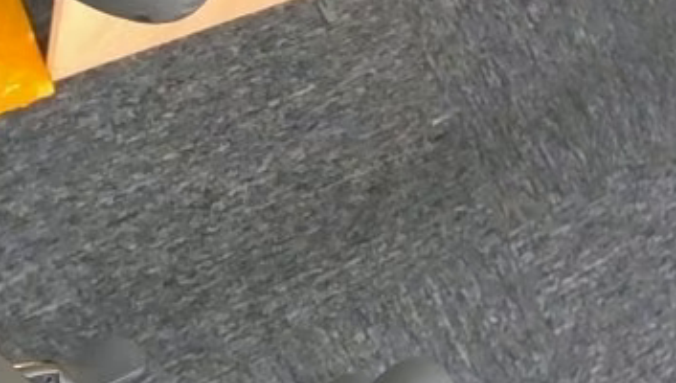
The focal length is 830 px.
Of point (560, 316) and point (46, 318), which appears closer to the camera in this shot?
point (46, 318)

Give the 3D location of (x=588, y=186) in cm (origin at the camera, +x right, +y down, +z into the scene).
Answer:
(25.2, -0.5, 88.2)

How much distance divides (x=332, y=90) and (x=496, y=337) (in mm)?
287

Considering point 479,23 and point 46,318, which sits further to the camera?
point 479,23

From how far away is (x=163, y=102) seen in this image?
0.75 meters

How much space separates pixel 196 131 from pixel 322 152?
0.12 m

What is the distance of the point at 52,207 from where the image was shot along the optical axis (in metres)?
0.70

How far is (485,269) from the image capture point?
0.83m

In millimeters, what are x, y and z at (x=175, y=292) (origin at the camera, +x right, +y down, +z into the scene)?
(-147, 90, 726)

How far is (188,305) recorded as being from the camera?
0.73 meters

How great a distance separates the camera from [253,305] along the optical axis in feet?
2.45

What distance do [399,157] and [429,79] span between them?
89 millimetres

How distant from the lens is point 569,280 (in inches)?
33.75

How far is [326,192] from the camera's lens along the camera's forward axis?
2.582 ft

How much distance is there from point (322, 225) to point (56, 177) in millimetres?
249

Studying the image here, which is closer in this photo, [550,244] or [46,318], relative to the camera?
[46,318]

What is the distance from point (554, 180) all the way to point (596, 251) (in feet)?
0.27

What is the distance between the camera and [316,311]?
76.6 centimetres

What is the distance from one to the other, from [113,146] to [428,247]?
0.31 metres

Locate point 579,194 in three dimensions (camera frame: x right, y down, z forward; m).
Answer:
(0.242, 0.003, 0.877)

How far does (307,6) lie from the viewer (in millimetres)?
811
